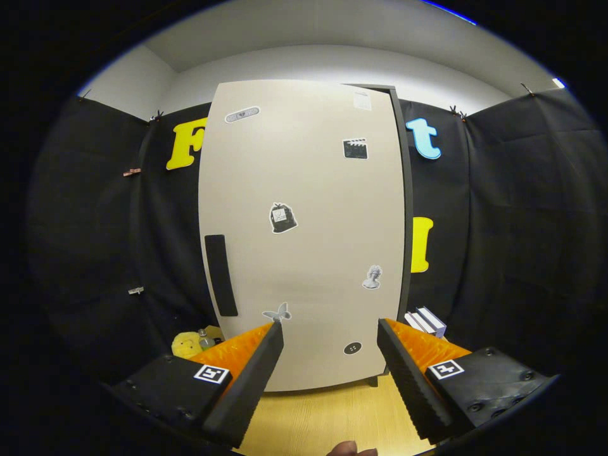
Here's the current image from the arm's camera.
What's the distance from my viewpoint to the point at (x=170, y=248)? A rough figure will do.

About 0.82 meters.

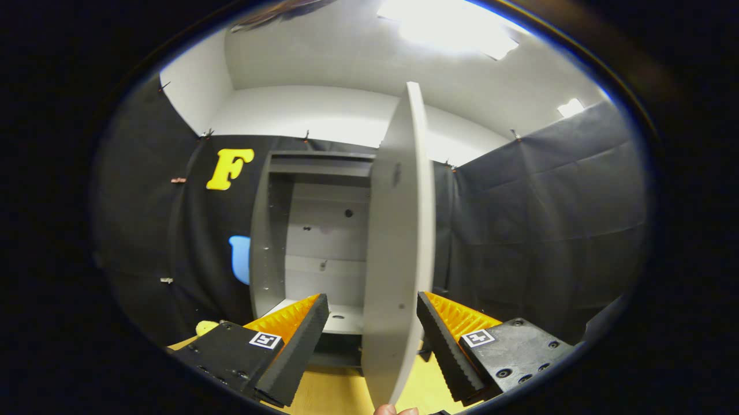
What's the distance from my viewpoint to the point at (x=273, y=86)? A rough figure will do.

About 1.30 meters.

